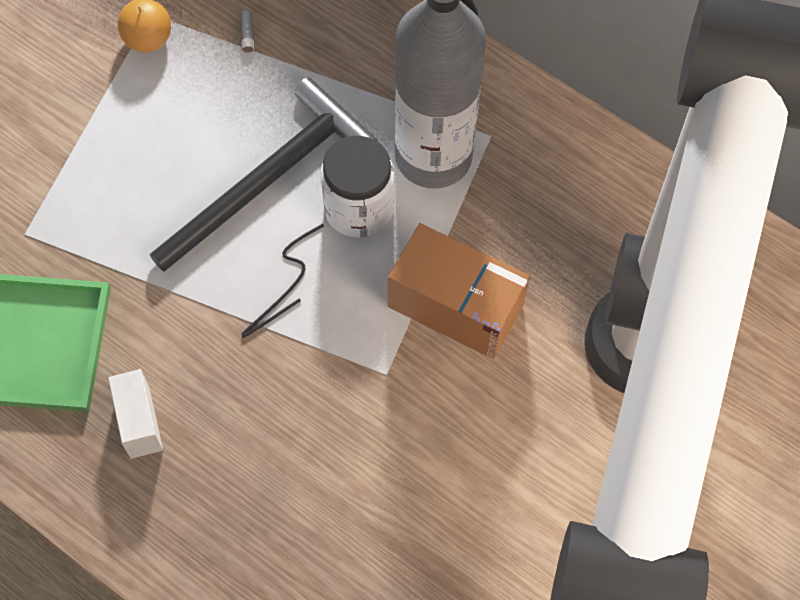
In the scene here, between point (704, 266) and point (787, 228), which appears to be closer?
point (704, 266)

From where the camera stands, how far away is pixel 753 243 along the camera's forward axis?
1.02 m

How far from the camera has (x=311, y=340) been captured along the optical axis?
1.48 metres

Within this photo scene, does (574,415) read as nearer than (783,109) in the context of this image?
No

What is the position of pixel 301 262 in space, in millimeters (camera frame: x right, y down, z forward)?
(-107, -41, 1513)

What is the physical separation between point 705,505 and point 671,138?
0.68 m

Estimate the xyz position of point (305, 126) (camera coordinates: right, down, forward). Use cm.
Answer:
(-10.8, -19.8, 158.4)

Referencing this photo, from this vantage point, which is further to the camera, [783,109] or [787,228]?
[787,228]

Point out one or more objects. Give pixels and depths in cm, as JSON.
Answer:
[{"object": "box", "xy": [456, 290], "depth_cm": 141.8}]

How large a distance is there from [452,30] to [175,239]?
39.5 cm

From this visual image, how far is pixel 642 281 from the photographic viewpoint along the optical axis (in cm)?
130.2

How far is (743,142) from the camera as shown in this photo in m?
1.02

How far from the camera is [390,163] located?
4.765ft

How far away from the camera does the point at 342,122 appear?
155.6 cm

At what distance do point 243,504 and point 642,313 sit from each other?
0.45m

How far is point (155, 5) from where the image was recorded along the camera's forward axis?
1586 mm

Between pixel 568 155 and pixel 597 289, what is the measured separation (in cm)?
16.7

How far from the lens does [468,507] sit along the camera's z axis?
1413 mm
